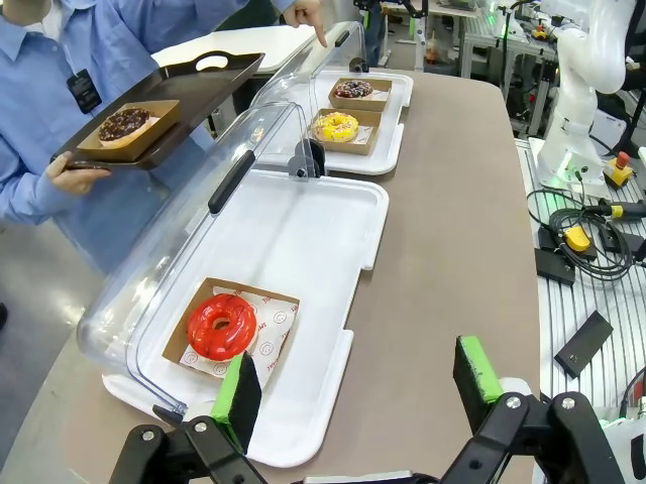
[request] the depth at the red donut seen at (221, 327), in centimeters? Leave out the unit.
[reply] 45
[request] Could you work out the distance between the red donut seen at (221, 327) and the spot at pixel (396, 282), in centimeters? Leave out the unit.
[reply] 25
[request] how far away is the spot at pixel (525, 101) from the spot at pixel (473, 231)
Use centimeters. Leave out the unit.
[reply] 235
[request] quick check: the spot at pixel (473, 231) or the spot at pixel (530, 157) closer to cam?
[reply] spot at pixel (473, 231)
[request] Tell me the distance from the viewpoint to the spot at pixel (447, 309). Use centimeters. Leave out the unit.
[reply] 47
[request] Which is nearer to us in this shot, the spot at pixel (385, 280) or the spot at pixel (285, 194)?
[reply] spot at pixel (385, 280)
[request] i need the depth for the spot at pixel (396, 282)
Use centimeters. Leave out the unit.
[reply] 51
